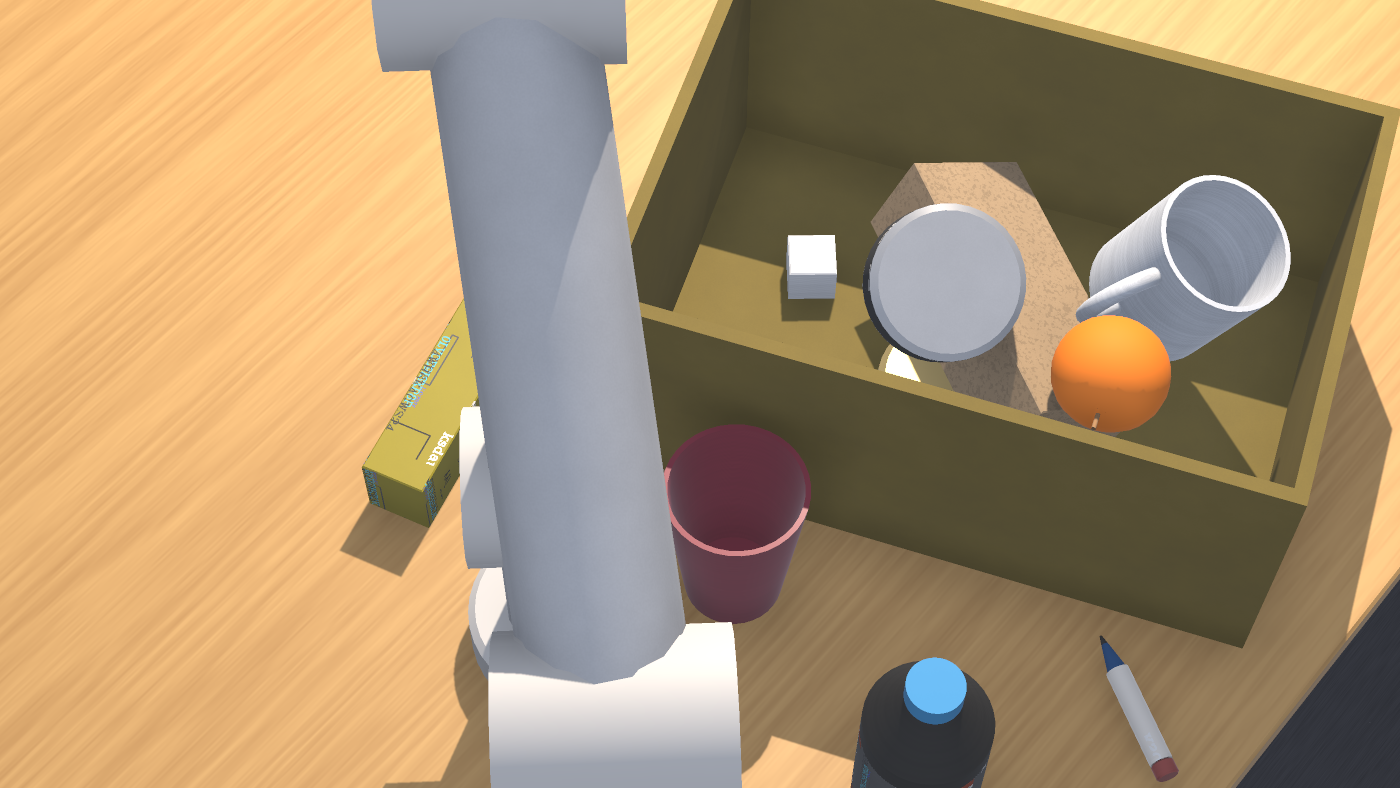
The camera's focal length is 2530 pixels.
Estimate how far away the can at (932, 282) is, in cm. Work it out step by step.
Actual size ≈ 8.7 cm
Edge pixels: (863, 282), (1025, 282)
Size in the image = 1025 - 863 = 162 px
Distance from the camera = focal length · actual size / size in the image = 2530 · 8.7 / 162 = 135.9 cm
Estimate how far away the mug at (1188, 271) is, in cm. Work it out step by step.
Actual size ≈ 9.8 cm
Edge pixels: (1129, 317), (1271, 208)
Size in the image = √((1271 - 1129)² + (317 - 208)²) = 179 px
Distance from the camera = focal length · actual size / size in the image = 2530 · 9.8 / 179 = 138.5 cm
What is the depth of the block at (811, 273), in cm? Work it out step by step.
Actual size ≈ 3.8 cm
Edge pixels: (811, 235), (811, 298)
Size in the image = 298 - 235 = 63 px
Distance from the camera = focal length · actual size / size in the image = 2530 · 3.8 / 63 = 152.6 cm
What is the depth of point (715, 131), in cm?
149.0
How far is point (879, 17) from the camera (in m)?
1.458
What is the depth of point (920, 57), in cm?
147.6
